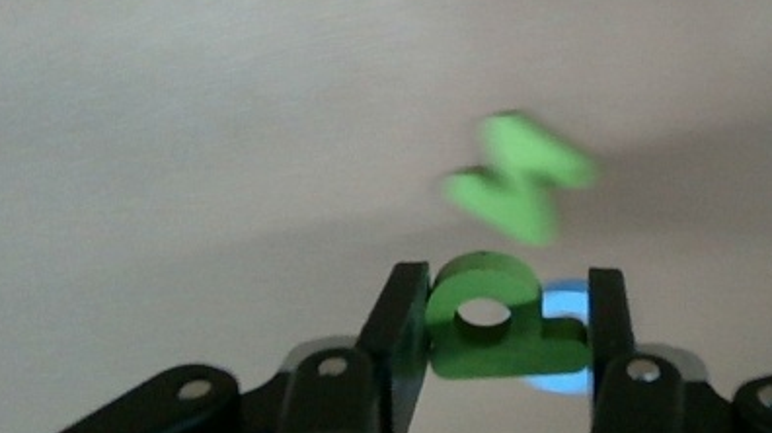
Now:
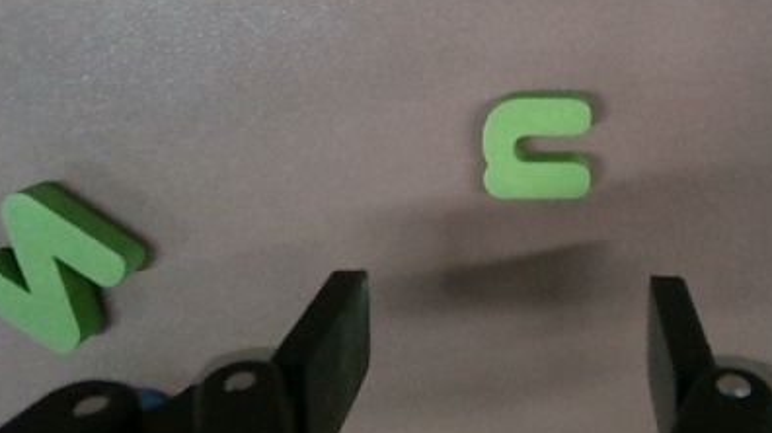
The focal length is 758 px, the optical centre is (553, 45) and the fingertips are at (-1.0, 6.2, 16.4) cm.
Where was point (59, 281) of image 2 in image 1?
[531, 187]
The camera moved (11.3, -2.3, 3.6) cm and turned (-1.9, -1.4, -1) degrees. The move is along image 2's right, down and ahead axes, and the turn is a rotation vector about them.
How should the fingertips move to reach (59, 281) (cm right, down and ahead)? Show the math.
Match in image 1: (531, 187)
Lens distortion: small
With the camera's turn undone = (531, 187) rotated by (1.9, 1.4, 1) degrees = (547, 161)
Parallax in x = 547 - 59 = 488 px
Pixels from centre = 547 - 553 = -6 px
Depth = (focal length * move right - pixels from centre * move ahead) / parallax = (758 * 11.3 - (-6) * 3.6) / 488 = (8565.4 - (-21.6)) / 488 = 8587 / 488 = 17.6 cm
Right of the camera: about -11.6 cm
Down from the camera: about 5.6 cm
From the fingertips = (right, down, depth) - fingertips = (-11.6, 5.6, 17.6) - (-1.0, 6.2, 16.4) = (-10.6, -0.6, 1.2) cm
Between the fingers? no
